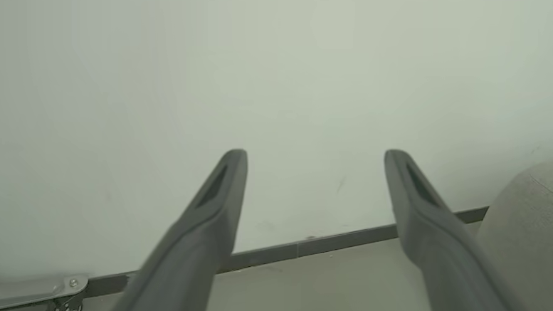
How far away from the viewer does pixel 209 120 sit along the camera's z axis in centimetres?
72.7

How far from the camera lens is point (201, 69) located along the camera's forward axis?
0.681 meters

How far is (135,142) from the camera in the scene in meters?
0.726

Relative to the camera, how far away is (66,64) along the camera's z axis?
25.37 inches

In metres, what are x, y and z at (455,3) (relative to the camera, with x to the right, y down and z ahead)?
(0.386, -0.332, 0.688)

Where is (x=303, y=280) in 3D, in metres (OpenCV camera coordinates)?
(0.067, 0.306, 0.861)

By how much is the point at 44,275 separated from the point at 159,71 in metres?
0.529

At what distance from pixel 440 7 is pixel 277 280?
0.736 meters

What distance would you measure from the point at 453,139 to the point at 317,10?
494 millimetres

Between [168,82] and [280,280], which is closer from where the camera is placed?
[168,82]

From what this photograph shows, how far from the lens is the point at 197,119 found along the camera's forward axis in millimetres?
724

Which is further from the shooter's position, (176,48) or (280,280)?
(280,280)

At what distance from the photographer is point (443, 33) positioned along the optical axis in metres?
0.717

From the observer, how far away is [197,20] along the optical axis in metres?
0.642

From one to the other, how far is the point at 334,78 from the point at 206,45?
0.875ft

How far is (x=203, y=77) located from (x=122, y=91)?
14.8cm

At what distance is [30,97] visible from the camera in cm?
66.0

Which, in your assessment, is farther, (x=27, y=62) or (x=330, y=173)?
(x=330, y=173)

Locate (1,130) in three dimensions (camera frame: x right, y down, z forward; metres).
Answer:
(-0.499, -0.046, 0.676)

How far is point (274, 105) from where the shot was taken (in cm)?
73.4

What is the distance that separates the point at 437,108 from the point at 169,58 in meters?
0.611
